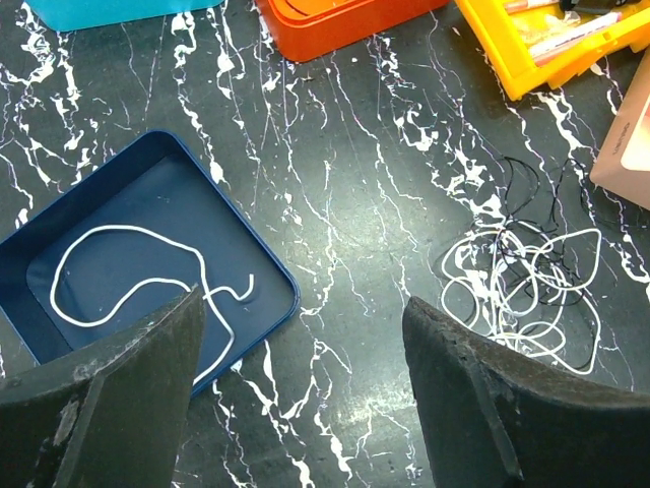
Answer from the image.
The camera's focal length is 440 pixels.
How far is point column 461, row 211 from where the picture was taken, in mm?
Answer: ~398 mm
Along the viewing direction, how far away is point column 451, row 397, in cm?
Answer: ~10.0 cm
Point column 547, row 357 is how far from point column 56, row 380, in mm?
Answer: ~396 mm
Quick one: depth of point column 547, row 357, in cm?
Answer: ~38.1 cm
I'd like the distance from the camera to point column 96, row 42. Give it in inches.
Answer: ~16.1 in
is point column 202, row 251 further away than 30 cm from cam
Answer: yep
